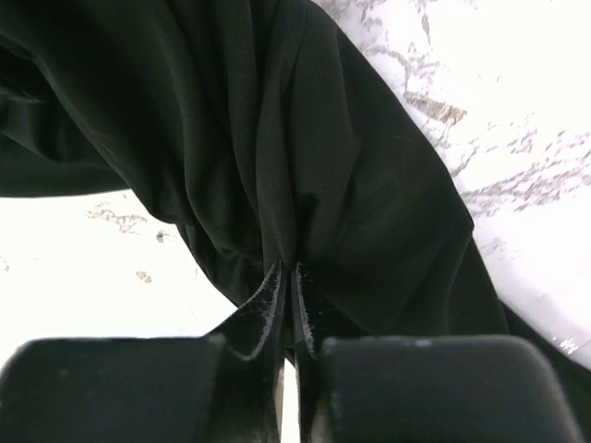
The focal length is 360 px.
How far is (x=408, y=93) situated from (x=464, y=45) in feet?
0.090

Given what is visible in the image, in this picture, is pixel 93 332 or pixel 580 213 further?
pixel 93 332

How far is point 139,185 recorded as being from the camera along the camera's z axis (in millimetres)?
167

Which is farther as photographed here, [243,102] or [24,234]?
[24,234]

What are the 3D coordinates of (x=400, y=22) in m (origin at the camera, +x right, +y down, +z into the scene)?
(0.044, -0.083, 0.149)

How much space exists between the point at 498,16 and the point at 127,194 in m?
0.190

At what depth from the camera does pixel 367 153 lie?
14.7 centimetres

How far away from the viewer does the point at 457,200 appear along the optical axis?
149mm

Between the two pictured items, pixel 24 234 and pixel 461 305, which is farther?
pixel 24 234

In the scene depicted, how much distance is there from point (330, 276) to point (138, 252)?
0.109 metres

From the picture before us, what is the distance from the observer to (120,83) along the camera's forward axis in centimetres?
16.1

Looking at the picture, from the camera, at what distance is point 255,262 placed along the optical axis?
164 millimetres

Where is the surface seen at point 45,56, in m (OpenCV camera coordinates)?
(-0.106, -0.071, 0.152)

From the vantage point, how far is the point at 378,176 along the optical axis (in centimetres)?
14.7

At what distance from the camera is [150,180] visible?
0.548 feet

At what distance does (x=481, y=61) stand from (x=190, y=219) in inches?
5.59

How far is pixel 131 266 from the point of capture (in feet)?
0.653

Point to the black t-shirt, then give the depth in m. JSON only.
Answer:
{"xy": [277, 157], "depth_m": 0.141}
